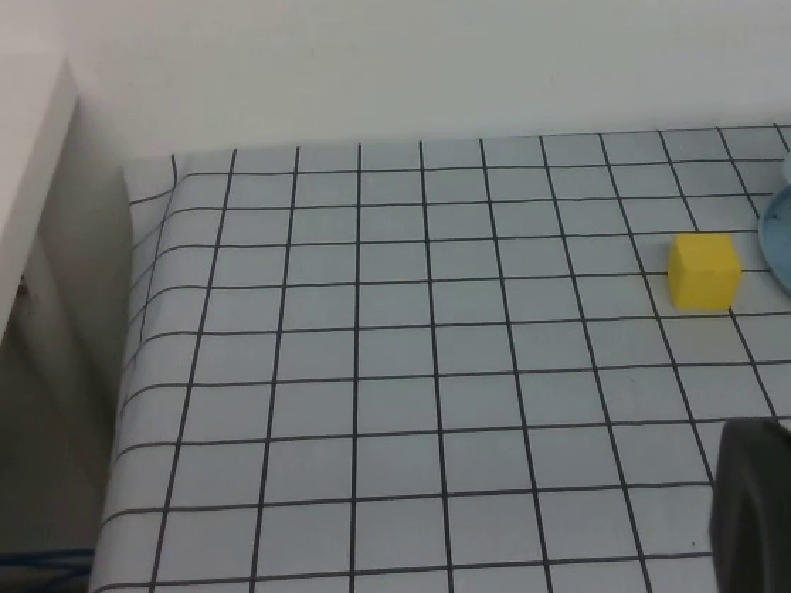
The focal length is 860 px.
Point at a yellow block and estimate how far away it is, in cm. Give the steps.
Pixel: (703, 265)
Edges: (704, 234), (704, 309)
Apparent span = 309 - 234 = 75 px
Physical span ≈ 5.0 cm
Distance from the camera = focal length × physical span / apparent span = 860 × 5.0 / 75 = 57.3 cm
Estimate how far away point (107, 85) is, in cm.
63.7
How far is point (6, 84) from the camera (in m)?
0.601
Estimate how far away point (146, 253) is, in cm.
63.2
